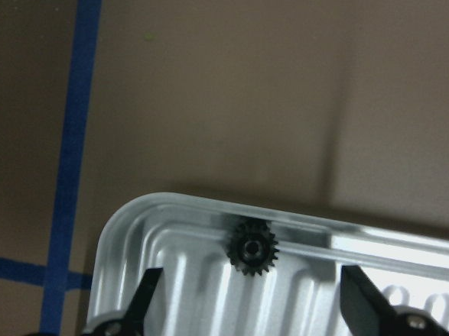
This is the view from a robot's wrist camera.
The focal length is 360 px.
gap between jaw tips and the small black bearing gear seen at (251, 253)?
20 millimeters.
